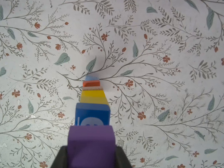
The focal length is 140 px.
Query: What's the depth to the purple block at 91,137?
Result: 0.087m.
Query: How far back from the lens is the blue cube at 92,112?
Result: 0.114m.
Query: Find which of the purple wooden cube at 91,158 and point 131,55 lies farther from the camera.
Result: Point 131,55.
